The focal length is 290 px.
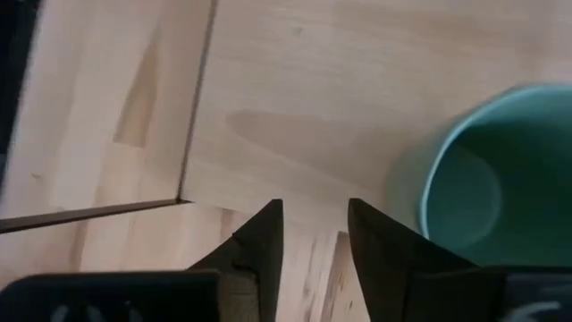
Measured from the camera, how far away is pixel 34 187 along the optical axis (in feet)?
0.882

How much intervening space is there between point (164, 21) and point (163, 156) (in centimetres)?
12.3

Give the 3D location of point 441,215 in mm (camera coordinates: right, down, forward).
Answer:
(98, 34, 187)

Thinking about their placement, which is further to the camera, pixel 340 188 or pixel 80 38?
pixel 80 38

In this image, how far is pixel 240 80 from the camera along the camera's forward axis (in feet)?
0.676

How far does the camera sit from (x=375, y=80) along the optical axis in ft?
0.643

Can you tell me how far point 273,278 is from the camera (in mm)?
75

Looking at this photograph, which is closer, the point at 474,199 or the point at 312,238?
the point at 474,199

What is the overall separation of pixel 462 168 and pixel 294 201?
11.2 centimetres

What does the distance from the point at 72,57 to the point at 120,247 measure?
0.599 ft

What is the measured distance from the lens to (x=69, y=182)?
26.5 centimetres

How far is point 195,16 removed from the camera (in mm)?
259

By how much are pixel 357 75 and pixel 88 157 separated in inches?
9.73

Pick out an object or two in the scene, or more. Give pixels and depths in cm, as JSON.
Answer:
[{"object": "teal mug", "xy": [500, 170], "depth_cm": 17.8}]

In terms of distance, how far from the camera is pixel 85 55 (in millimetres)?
269

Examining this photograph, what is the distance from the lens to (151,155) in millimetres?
258

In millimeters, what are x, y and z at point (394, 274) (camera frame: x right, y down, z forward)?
(24, 26, 68)

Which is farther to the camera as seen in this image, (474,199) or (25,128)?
(25,128)
